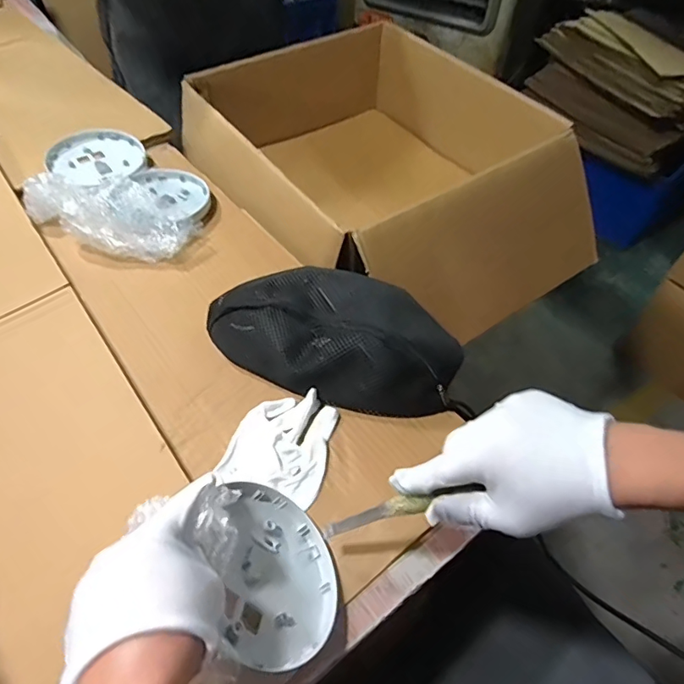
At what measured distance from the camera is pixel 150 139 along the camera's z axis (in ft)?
2.628

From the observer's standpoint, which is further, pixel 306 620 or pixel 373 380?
pixel 373 380

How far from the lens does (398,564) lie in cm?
42.2

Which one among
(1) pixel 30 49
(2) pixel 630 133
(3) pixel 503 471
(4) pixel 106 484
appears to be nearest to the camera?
(3) pixel 503 471

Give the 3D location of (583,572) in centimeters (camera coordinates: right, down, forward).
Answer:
(52.5, 50.1, 106.9)

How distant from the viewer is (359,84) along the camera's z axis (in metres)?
1.002

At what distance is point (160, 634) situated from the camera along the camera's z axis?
0.842 ft

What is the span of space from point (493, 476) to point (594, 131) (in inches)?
57.75

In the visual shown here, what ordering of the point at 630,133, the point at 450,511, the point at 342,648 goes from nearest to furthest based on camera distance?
the point at 450,511
the point at 342,648
the point at 630,133

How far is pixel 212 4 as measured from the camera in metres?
0.825

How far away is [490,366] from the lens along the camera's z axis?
1.376m

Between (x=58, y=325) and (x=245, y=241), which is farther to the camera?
(x=245, y=241)

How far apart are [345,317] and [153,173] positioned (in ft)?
1.375

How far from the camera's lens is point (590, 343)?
1359 mm

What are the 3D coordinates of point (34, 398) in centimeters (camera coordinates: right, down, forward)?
(-30.1, 5.5, 48.2)

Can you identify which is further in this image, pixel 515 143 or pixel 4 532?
pixel 515 143

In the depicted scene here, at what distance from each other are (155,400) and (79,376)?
0.077 m

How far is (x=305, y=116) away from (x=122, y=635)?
93.2 centimetres

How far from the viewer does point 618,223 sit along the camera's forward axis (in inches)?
60.70

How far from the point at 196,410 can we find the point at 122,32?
788mm

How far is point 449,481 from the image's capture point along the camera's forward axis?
33.2cm

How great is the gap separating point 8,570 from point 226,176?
564 mm

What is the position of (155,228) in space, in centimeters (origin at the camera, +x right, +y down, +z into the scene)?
(-23.2, -14.1, 61.0)
